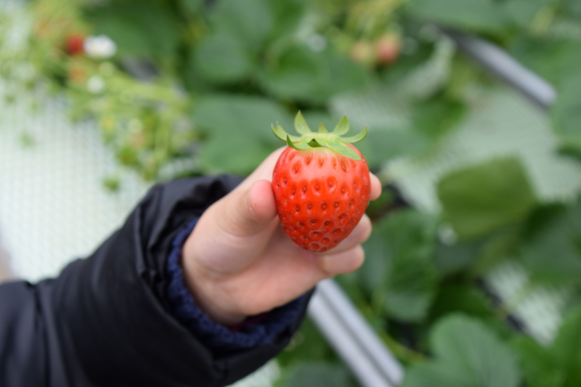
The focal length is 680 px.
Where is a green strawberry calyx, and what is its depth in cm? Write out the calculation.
Location: (321, 137)
Edge pixels: (272, 131), (364, 138)
Apparent size = √((364 - 272)² + (138 - 131)²) = 92 px
Real size ≈ 3.6 cm
Distance = focal length · real size / apparent size = 680 · 3.6 / 92 = 26.6 cm
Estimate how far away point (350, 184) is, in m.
0.27
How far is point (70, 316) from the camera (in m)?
0.34
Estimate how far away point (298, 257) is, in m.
0.32
